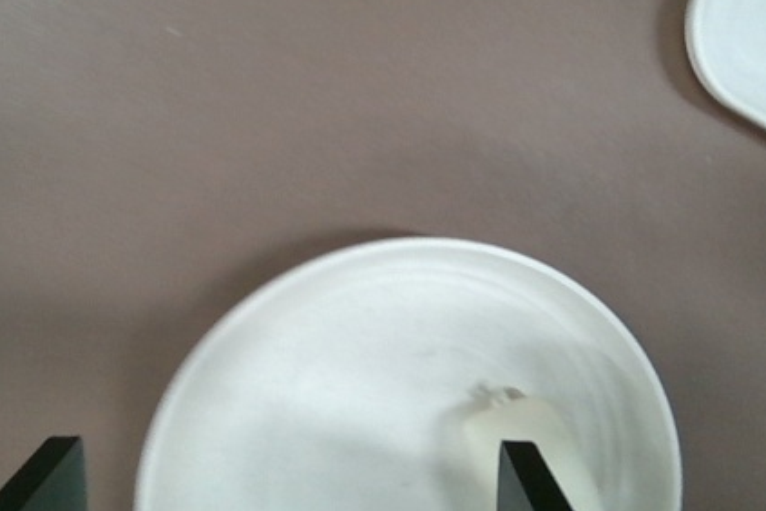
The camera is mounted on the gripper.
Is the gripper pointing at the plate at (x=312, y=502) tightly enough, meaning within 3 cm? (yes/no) No
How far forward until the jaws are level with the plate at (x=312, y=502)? That'd be 10 cm.
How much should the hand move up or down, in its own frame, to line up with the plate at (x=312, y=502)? The gripper should go 6 cm down.
